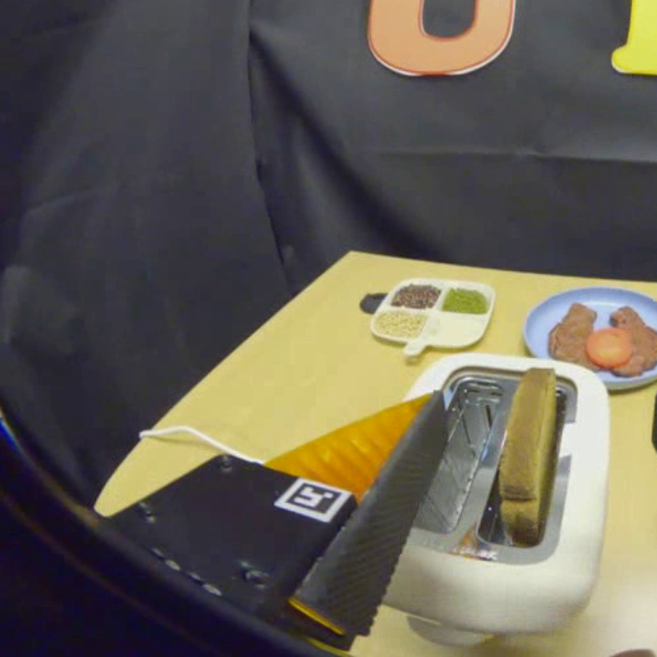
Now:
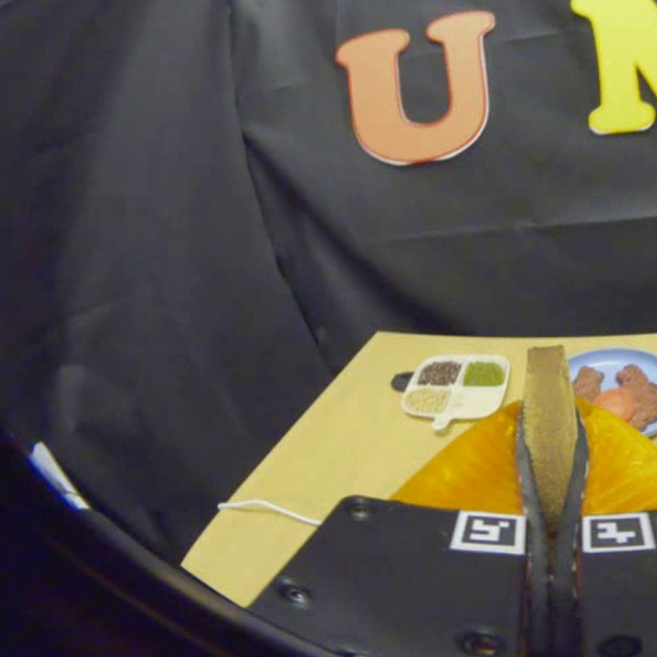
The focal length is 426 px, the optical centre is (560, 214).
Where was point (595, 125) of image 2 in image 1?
[617, 63]
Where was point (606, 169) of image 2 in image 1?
[620, 108]
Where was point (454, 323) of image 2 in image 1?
[436, 248]
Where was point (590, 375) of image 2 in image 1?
[582, 313]
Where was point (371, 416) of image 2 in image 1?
[333, 339]
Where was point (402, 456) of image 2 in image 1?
[364, 383]
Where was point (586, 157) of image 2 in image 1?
[602, 93]
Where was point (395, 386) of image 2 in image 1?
[364, 307]
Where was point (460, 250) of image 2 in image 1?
[453, 174]
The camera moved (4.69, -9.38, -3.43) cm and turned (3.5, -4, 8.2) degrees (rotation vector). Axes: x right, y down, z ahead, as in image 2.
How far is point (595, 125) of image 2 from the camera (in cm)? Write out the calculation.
Same point in image 1: (617, 63)
Lens distortion: too large to triangulate
Depth by eye ≈ 75.0 cm
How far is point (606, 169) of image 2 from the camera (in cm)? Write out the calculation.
Same point in image 1: (620, 108)
Lens distortion: too large to triangulate
Depth by eye ≈ 76.5 cm
